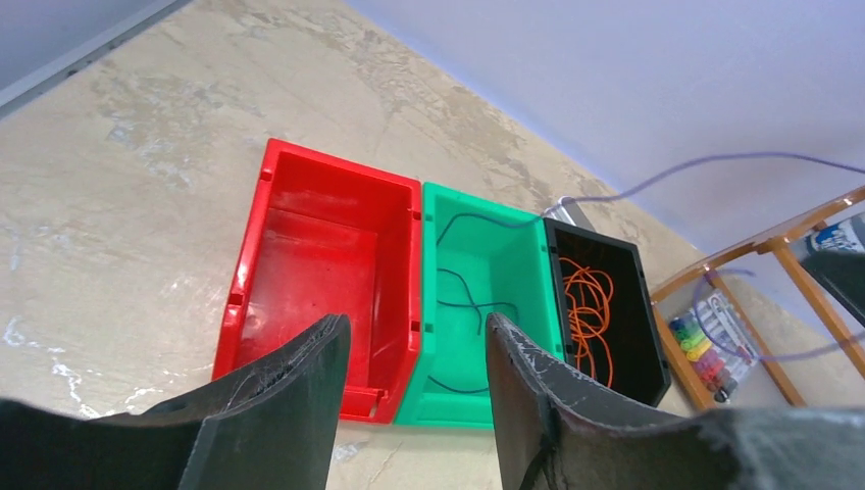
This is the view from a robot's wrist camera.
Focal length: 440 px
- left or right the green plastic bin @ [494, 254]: right
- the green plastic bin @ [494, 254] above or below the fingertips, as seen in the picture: above
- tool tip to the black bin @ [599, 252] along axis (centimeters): 22
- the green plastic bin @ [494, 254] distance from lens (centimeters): 44
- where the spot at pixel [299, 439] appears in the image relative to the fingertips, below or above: below
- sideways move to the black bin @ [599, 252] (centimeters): right: 17
